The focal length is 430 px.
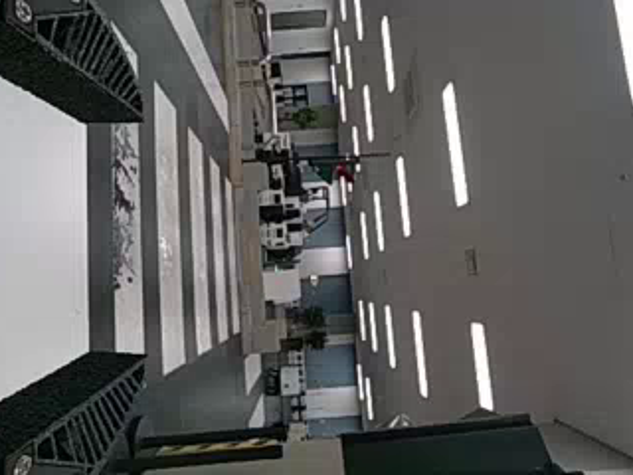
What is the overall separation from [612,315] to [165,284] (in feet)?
9.491

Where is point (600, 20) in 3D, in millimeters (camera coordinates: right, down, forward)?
(1472, -1126, 2245)

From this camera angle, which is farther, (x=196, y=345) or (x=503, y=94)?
(x=196, y=345)

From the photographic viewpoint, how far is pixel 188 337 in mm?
3739

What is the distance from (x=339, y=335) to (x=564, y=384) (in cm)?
1229.5

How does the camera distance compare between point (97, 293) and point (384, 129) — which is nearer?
point (97, 293)

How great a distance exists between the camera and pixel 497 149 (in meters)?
3.527

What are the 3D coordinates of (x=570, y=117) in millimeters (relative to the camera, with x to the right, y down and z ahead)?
(1500, -709, 2559)

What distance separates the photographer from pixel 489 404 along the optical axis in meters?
4.024

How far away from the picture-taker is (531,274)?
3.145m

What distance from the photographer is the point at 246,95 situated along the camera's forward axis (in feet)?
25.882

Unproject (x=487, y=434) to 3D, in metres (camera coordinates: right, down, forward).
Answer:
(0.618, 0.713, 1.566)

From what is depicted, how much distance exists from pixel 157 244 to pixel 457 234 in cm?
306.8

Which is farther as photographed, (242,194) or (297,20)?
(297,20)

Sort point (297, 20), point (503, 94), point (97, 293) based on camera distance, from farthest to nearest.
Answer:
point (297, 20), point (503, 94), point (97, 293)

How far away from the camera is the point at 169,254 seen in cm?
337.0

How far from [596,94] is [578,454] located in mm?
1939

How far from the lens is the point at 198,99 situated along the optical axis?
483.8 centimetres

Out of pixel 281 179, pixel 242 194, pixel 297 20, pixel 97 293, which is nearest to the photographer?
pixel 97 293

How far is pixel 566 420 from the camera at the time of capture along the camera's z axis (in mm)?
2816

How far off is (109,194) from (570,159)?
2.713 meters

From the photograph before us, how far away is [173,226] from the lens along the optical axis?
11.603ft

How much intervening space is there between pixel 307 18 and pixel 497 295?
1155.9 cm
